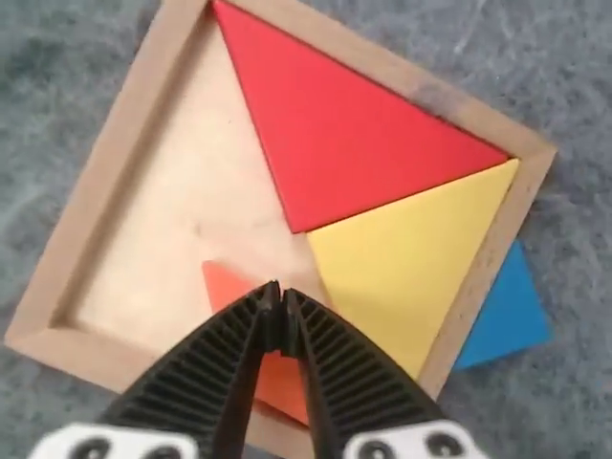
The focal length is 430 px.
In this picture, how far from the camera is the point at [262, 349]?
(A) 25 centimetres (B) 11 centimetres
(B) 11 centimetres
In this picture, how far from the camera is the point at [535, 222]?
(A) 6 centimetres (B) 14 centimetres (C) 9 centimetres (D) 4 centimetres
(B) 14 centimetres
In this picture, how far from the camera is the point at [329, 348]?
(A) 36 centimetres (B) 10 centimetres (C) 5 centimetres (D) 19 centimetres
(B) 10 centimetres
